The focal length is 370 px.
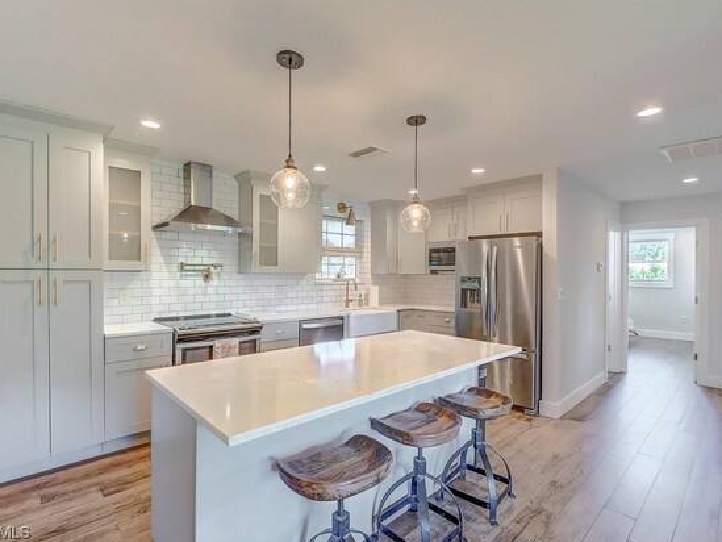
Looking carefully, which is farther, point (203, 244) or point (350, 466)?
point (203, 244)

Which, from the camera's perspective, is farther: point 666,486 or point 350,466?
point 666,486

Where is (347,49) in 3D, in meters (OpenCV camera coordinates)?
(-0.06, -1.06, 1.76)

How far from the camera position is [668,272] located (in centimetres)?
784

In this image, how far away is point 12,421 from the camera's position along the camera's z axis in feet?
8.13

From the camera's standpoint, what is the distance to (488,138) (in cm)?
288

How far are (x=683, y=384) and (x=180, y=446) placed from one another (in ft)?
19.4

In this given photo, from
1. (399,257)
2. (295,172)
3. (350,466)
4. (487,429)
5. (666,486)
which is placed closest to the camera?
(350,466)

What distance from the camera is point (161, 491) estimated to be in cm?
175

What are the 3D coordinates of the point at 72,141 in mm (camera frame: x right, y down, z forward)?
(-2069, -933, 2653)

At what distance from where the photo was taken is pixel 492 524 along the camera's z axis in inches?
83.8

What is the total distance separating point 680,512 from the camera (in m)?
2.25

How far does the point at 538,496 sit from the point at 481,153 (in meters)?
2.61

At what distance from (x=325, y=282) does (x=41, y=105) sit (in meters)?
3.31

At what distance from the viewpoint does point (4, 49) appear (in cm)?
179

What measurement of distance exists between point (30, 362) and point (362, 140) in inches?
112

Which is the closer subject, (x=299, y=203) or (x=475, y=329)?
(x=299, y=203)

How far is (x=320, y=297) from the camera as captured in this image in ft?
16.3

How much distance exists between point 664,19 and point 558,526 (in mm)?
2568

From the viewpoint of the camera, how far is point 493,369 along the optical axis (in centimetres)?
401

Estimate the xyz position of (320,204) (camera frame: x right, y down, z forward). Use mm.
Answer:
(-495, -809, 4489)

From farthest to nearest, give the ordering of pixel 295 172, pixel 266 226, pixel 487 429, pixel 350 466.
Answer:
1. pixel 266 226
2. pixel 487 429
3. pixel 295 172
4. pixel 350 466

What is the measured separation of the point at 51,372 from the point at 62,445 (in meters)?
0.53
